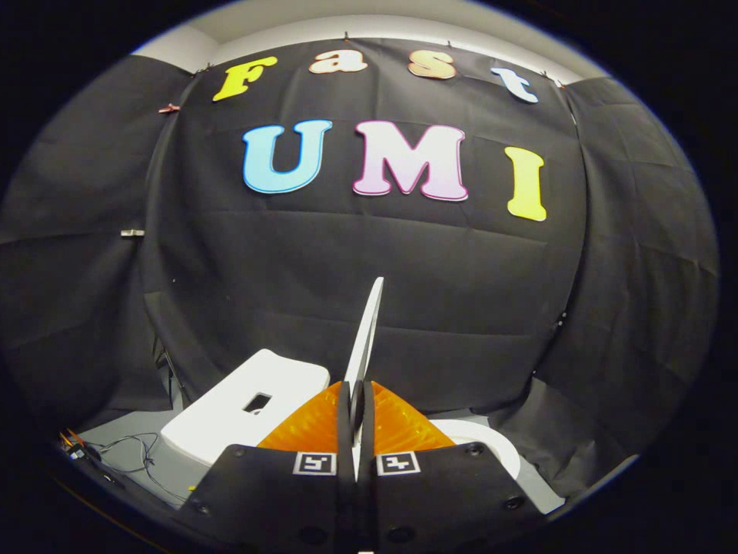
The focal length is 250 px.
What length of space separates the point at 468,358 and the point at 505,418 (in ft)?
1.66

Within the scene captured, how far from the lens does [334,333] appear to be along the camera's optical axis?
2.550ft

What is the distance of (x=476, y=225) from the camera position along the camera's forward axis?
677 millimetres

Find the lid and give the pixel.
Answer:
(367,331)

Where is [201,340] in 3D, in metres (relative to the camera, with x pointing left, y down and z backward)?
(0.718, 0.305, -0.875)

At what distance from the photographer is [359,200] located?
69.2cm

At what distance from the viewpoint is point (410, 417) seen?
94 millimetres

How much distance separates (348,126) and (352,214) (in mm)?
346

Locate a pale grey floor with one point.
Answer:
(129,454)

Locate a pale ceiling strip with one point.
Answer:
[383,23]

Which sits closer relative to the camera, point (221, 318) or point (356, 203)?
point (356, 203)

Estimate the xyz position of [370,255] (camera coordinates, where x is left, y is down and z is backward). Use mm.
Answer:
(-4, -72, -715)

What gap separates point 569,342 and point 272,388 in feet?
3.11

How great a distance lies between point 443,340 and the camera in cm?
74.8

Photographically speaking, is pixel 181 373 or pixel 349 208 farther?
pixel 181 373

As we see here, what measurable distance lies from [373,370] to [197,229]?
852mm

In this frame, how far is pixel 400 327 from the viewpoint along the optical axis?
0.75 m

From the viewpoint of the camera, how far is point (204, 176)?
71.6 cm

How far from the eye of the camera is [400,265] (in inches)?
28.07

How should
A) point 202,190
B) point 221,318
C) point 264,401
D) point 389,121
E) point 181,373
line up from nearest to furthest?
point 264,401, point 389,121, point 202,190, point 221,318, point 181,373

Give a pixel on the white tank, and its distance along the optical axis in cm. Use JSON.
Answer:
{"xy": [244, 408], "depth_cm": 30.3}

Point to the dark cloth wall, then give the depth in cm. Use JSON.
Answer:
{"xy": [475, 292], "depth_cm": 70.9}
